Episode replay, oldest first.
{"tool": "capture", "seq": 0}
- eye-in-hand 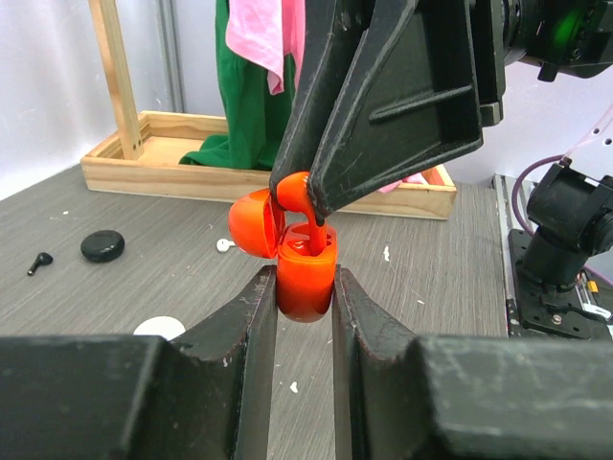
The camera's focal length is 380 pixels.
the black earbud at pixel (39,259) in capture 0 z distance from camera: 43.7cm
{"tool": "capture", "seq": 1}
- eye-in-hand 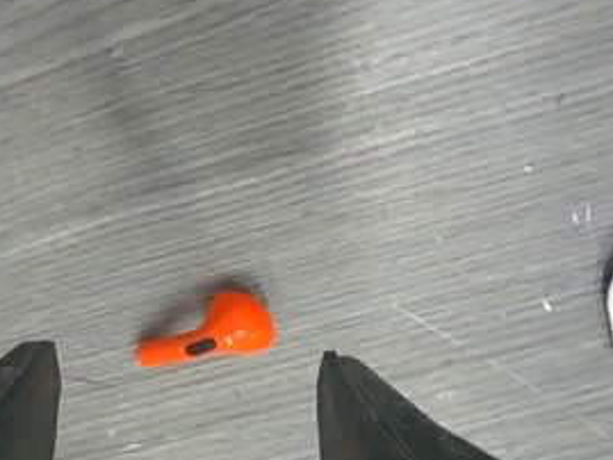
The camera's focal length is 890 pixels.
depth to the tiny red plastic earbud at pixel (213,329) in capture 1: 19.3cm
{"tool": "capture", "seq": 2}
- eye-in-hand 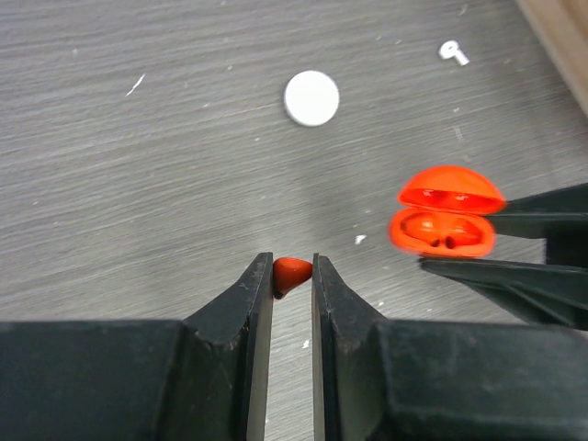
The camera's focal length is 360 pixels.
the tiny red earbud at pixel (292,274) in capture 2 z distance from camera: 13.5cm
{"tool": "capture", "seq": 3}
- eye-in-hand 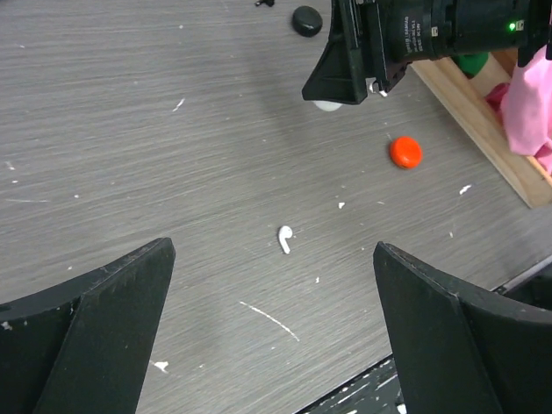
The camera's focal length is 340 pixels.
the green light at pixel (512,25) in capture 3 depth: 24.5cm
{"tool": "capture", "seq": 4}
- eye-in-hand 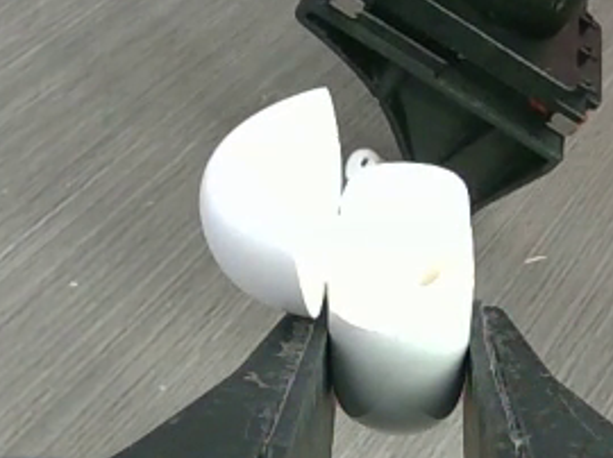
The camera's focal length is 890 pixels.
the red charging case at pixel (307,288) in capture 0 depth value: 12.4cm
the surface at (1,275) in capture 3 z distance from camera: 30.5cm
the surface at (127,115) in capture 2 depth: 30.5cm
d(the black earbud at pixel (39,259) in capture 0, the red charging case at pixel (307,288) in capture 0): 44.4cm
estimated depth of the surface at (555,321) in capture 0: 41.0cm
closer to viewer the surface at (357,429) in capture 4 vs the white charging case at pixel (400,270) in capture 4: the white charging case at pixel (400,270) in capture 4
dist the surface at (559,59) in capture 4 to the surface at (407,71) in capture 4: 4.8cm
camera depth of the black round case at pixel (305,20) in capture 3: 51.6cm
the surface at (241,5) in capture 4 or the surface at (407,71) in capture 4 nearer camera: the surface at (407,71) in capture 4
